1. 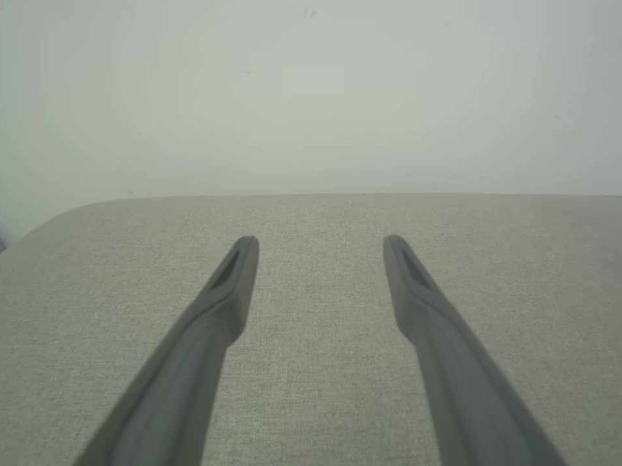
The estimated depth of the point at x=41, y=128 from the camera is 63 cm.
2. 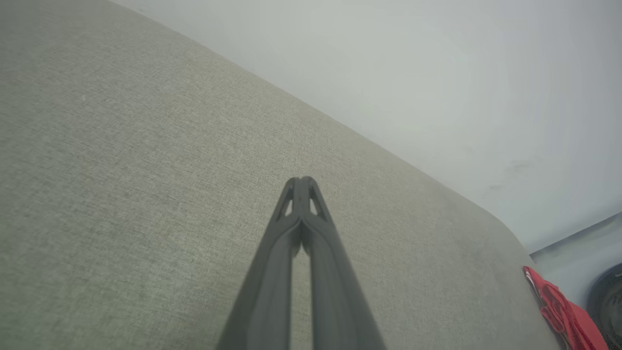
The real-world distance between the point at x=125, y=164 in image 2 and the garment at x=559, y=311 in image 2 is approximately 66 cm.
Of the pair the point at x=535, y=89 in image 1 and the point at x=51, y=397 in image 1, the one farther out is the point at x=535, y=89 in image 1.
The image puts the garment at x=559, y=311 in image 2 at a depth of 38 cm.
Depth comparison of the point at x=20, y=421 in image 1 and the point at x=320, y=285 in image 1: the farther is the point at x=320, y=285 in image 1.
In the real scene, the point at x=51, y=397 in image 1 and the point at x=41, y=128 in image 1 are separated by 62 cm, point to point.
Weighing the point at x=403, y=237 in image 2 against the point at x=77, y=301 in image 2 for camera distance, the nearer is the point at x=77, y=301 in image 2.
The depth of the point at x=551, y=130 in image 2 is 64 cm.
